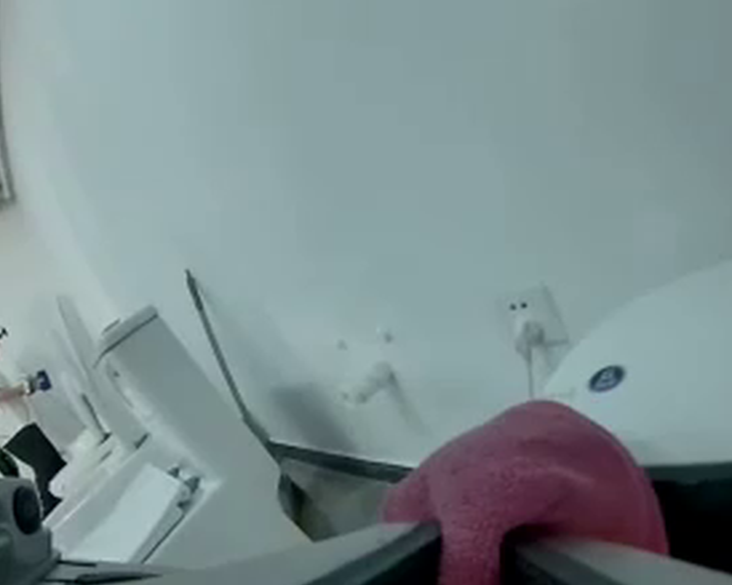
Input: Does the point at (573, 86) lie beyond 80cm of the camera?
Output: No
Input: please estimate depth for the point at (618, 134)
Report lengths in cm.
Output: It's 30.9cm away.
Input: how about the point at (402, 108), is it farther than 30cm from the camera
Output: Yes
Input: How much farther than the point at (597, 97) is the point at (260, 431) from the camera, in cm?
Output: That's about 119.2cm.
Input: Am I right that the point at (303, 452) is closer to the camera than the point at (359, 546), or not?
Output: No
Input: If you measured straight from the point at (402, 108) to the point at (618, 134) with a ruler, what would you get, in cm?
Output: roughly 24.6cm
